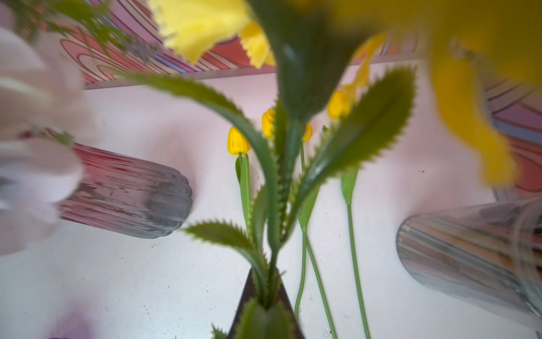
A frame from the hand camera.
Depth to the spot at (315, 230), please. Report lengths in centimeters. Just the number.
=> 27.1
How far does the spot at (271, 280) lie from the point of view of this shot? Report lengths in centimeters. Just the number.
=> 8.1
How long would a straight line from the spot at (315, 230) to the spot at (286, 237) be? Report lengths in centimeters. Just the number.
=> 20.8
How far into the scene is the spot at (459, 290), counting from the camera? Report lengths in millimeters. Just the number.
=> 172
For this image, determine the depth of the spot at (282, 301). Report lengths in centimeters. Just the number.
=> 7.0
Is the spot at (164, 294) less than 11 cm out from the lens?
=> No.
